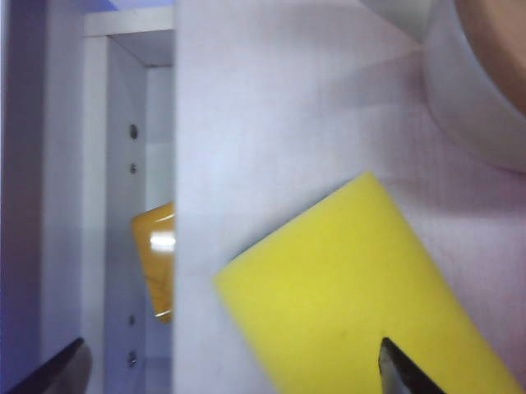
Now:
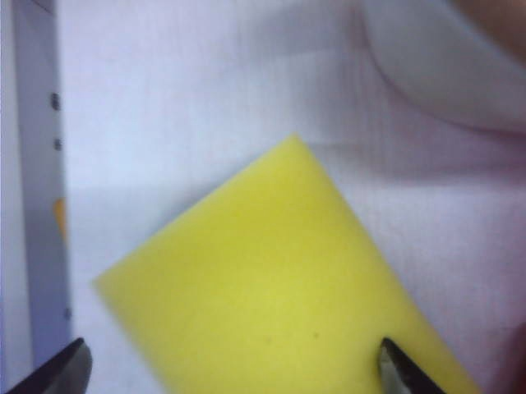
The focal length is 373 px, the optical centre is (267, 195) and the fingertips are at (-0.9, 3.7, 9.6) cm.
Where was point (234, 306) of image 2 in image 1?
[319, 304]
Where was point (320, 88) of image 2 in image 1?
[385, 133]
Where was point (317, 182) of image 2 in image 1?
[389, 210]
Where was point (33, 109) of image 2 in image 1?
[117, 138]
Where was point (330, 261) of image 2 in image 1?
[399, 273]
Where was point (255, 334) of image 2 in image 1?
[336, 327]
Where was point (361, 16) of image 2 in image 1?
[421, 79]
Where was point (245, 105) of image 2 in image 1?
[322, 147]
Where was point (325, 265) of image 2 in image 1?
[394, 276]
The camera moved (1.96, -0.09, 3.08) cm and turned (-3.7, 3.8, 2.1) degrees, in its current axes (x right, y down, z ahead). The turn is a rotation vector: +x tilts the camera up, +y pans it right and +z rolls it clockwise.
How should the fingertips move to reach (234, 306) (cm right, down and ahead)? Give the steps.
Same point in image 1: (319, 304)
Lens distortion: small
Corrected for the turn = (319, 304) rotated by (3.7, -3.8, -2.1) degrees = (297, 276)
Shift in x = 297 − 234 = 63 px
Pixels from centre = 297 − 267 = 30 px
Depth = (focal length × move right − pixels from centre × move ahead) ÷ shift = (373 × 1.96 − 30 × 3.08) ÷ 63 = (731.08 − 92.4) ÷ 63 = 638.68 ÷ 63 = 10.1 cm
Right of the camera = (x − centre x) × depth ÷ focal length = (234 − 267) × 10.1 ÷ 373 = -0.9 cm
Down from the camera = (y − centre y) × depth ÷ focal length = (306 − 195) × 10.1 ÷ 373 = 3.0 cm
Offset = (right, down, depth) − fingertips = (-0.9, 3.0, 10.1) − (-0.9, 3.7, 9.6) = (0.0, -0.7, 0.5) cm
Between the fingers? maybe
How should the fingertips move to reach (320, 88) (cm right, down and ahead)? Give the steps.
Same point in image 1: (385, 133)
Lens distortion: small
Corrected for the turn = (385, 133) rotated by (3.7, -3.8, -2.1) degrees = (357, 105)
Shift in x = 357 − 320 = 37 px
Pixels from centre = 357 − 267 = 90 px
Depth = (focal length × move right − pixels from centre × move ahead) ÷ shift = (373 × 1.96 − 90 × 3.08) ÷ 37 = (731.08 − 277.2) ÷ 37 = 453.88 ÷ 37 = 12.3 cm
Right of the camera = (x − centre x) × depth ÷ focal length = (320 − 267) × 12.3 ÷ 373 = 1.7 cm
Down from the camera = (y − centre y) × depth ÷ focal length = (88 − 195) × 12.3 ÷ 373 = -3.5 cm
Offset = (right, down, depth) − fingertips = (1.7, -3.5, 12.3) − (-0.9, 3.7, 9.6) = (2.6, -7.2, 2.7) cm
Between the fingers? no
